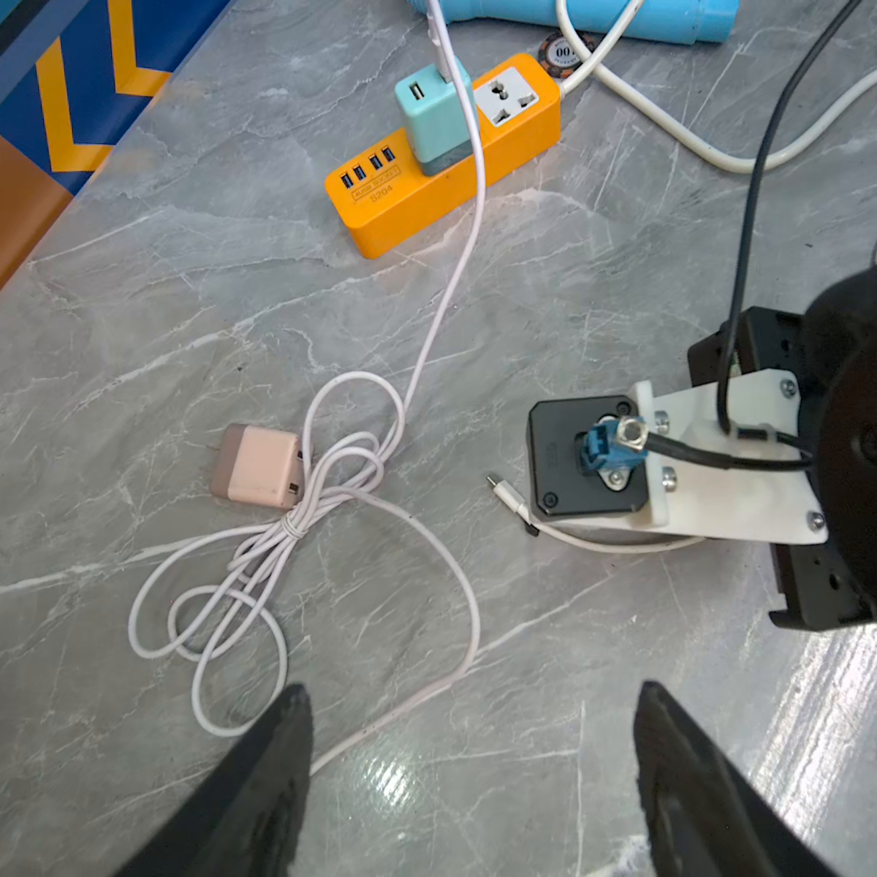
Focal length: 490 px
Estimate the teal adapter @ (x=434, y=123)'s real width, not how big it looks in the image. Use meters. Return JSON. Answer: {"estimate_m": 0.033}
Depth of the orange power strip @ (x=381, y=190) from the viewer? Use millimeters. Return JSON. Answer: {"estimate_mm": 312}
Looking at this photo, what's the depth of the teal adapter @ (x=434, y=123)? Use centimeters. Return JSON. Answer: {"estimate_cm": 27.6}
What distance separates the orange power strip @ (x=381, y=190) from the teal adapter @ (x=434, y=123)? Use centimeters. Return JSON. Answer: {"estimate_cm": 5.4}
